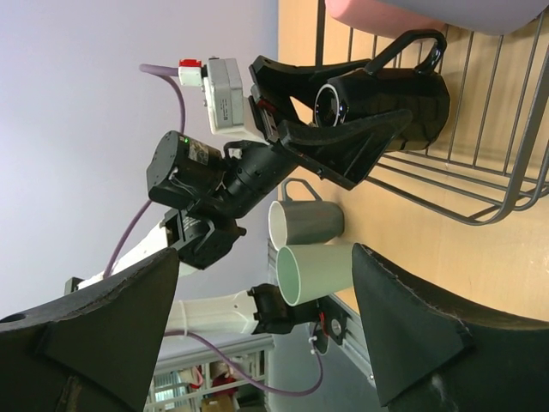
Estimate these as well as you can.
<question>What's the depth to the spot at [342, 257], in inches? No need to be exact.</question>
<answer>19 inches</answer>
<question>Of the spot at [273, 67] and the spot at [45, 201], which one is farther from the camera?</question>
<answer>The spot at [45, 201]</answer>
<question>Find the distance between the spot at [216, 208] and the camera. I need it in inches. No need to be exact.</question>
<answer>14 inches</answer>
